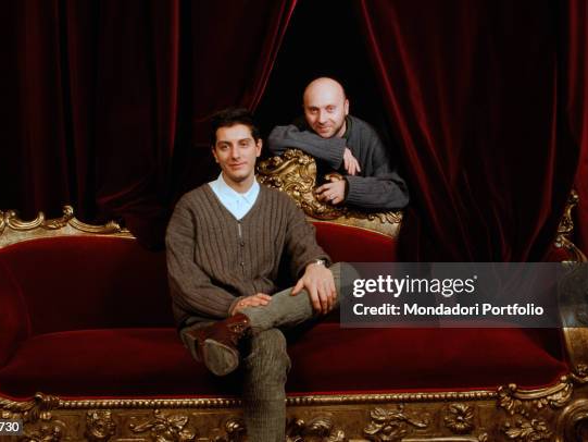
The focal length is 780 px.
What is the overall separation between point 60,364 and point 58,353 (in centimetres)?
7

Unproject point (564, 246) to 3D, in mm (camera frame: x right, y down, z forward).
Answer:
(878, 83, 2561)

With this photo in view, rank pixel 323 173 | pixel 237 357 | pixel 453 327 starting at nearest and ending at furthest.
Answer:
pixel 237 357 < pixel 453 327 < pixel 323 173

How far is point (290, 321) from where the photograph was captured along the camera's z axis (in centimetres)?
208

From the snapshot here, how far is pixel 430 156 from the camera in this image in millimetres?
2708

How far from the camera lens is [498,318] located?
8.51 ft

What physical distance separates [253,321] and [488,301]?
103 cm

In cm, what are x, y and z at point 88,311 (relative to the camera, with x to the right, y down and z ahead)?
(-70, 31, 266)

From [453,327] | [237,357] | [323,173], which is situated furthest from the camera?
[323,173]

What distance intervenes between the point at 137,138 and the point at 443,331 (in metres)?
1.23

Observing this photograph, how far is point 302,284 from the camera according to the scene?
212 cm

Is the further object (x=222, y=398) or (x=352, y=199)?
(x=352, y=199)

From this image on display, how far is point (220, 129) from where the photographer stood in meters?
2.28

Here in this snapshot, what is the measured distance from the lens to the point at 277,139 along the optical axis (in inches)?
109

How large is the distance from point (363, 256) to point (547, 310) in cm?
67

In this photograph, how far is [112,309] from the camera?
8.80ft

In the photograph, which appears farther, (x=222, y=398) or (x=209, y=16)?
(x=209, y=16)

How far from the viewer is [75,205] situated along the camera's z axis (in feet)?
9.18

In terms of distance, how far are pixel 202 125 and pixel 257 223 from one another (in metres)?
0.56

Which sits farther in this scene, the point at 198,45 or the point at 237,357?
the point at 198,45

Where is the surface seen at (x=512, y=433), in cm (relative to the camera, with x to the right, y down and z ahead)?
(60, 59, 218)

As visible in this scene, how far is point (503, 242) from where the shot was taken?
2704mm

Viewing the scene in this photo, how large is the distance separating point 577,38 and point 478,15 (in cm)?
35
